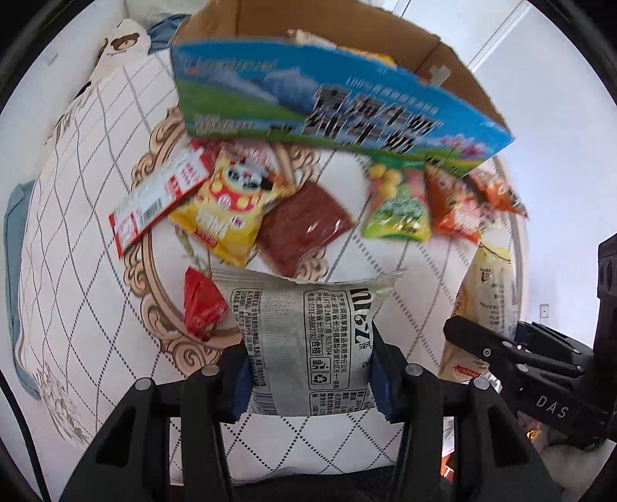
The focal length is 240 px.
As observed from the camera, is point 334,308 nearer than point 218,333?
Yes

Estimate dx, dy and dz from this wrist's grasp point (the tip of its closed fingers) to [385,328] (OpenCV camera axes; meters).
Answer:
(0.077, 0.032, 0.093)

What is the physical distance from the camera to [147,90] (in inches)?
7.83

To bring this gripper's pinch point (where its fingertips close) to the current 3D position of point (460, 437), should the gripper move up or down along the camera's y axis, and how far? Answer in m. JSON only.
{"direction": "down", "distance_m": 0.020}

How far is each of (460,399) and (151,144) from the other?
32.3cm

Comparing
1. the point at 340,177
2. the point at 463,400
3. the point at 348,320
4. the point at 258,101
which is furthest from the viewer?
the point at 340,177

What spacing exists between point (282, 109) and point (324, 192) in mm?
94

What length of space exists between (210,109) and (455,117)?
0.249 m

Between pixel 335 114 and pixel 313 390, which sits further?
pixel 335 114

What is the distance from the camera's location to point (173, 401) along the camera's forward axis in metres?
0.060

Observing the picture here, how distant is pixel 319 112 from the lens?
198 mm

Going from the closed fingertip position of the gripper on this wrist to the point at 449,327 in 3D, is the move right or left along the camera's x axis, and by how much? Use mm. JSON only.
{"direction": "right", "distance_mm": 99}

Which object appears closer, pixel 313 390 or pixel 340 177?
pixel 313 390

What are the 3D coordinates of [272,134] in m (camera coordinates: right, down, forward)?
(-0.040, -0.135, 0.224)

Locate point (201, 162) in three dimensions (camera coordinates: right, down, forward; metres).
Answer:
(-0.109, -0.100, 0.206)

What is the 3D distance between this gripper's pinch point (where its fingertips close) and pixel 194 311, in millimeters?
113

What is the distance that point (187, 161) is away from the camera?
204 mm

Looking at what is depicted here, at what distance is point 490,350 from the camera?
0.364 feet

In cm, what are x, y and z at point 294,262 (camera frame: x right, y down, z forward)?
(-1.4, 0.1, 21.1)

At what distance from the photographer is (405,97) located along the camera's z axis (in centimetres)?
16.9

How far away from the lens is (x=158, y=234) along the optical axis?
195 mm

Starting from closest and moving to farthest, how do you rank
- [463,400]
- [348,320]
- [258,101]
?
[463,400] < [348,320] < [258,101]

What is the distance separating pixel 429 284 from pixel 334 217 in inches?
5.12

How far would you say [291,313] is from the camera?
93mm

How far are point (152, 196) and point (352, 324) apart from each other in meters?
0.223

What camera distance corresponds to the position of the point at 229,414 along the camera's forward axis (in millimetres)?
61

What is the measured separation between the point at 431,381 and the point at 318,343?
4.7 centimetres
